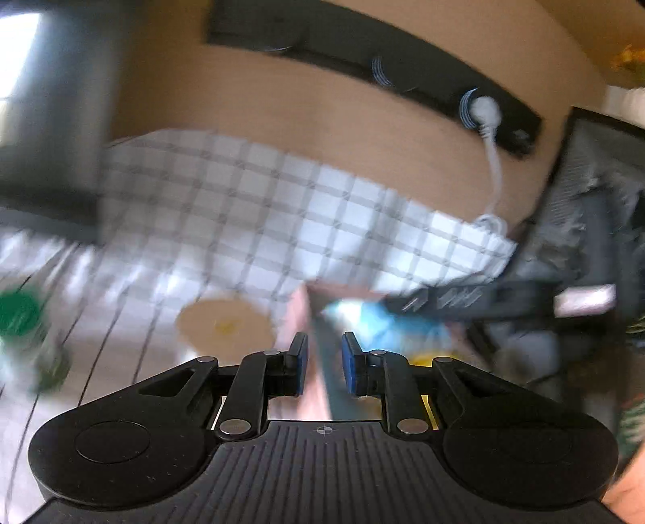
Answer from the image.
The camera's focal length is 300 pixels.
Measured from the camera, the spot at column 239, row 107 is 323 millimeters away.
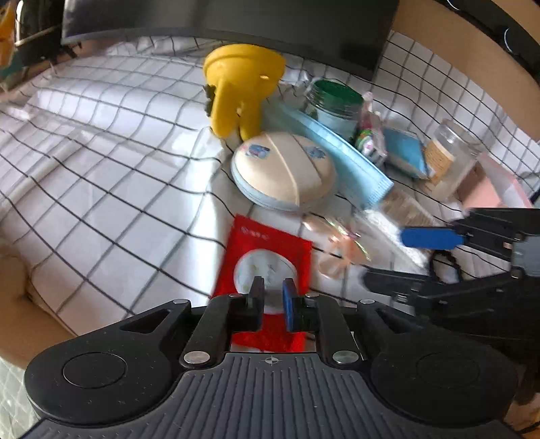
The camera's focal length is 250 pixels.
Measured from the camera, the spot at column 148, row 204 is 206 millimeters away.
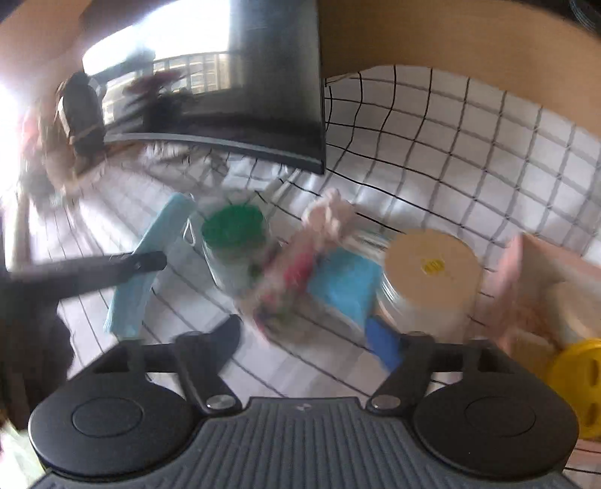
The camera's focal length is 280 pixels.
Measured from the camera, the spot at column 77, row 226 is 456 millimeters away.
